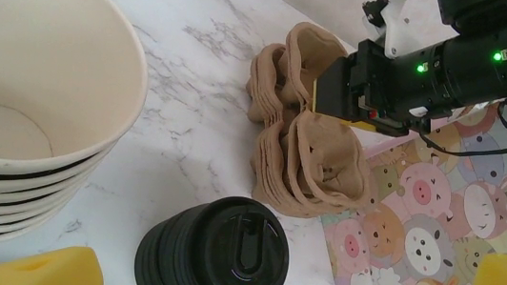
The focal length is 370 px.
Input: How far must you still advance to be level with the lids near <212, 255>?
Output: 12.0 cm
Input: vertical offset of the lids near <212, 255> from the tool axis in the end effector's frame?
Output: 11.6 cm down
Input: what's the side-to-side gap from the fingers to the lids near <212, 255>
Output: 5.3 cm left
